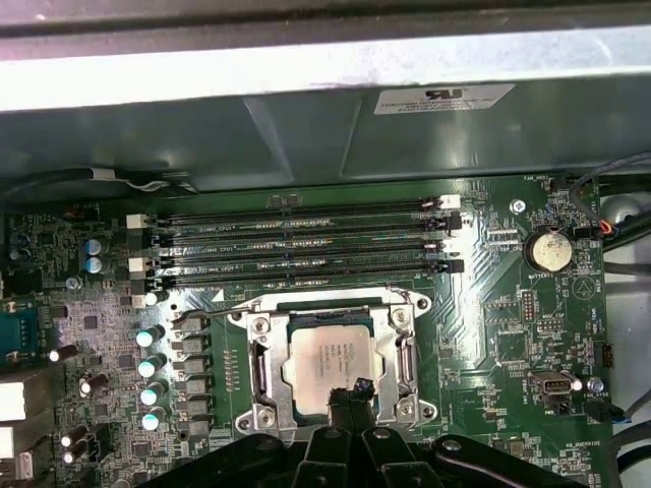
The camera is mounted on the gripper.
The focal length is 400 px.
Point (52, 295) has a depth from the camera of 20.6 cm.
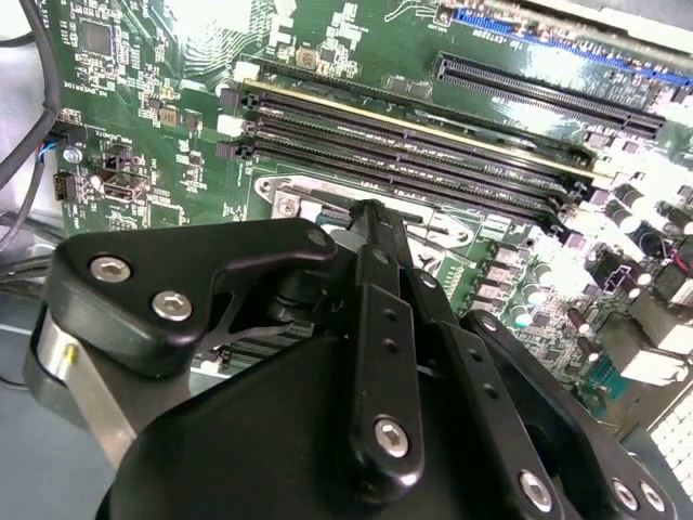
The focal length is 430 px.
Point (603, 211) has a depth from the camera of 19.3 cm.
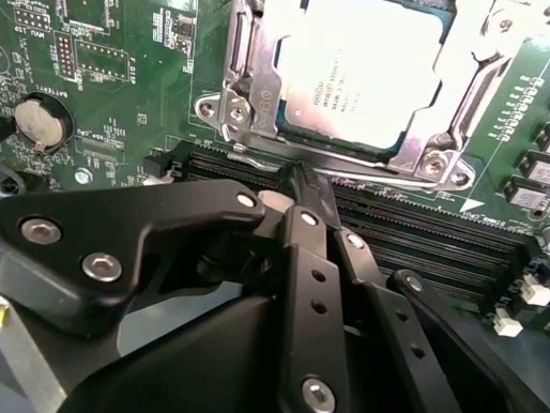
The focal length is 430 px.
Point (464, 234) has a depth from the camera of 16.3 cm.
